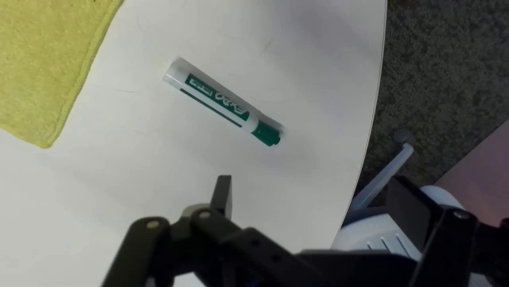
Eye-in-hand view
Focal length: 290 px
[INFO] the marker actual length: 12 centimetres
